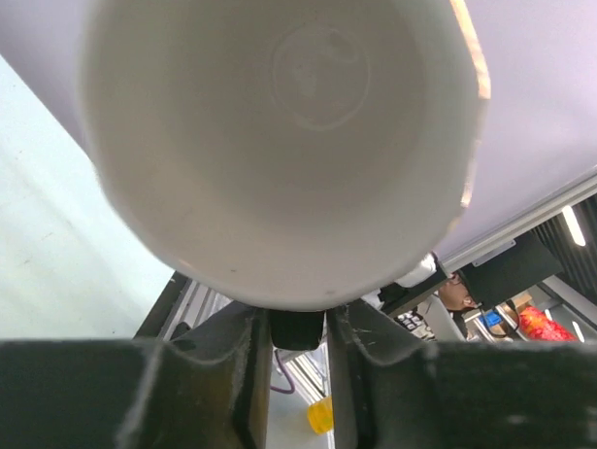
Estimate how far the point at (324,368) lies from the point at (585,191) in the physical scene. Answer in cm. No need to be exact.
distance from the point at (585,191) to the point at (324,368) is roughly 81cm

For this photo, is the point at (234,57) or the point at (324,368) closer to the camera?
Depth-wise, of the point at (234,57) and the point at (324,368), the nearer is the point at (234,57).

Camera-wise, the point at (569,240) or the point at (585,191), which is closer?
Of the two, the point at (569,240) and the point at (585,191), the one nearest the camera is the point at (585,191).

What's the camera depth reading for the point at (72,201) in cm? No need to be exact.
The point at (72,201) lies at roughly 58cm from the camera.

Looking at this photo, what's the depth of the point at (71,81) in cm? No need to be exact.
The point at (71,81) lies at roughly 69cm from the camera.

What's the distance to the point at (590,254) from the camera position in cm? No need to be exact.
The point at (590,254) lies at roughly 376cm from the camera.

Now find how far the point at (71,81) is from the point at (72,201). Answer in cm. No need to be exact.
The point at (72,201) and the point at (71,81) are 26cm apart.

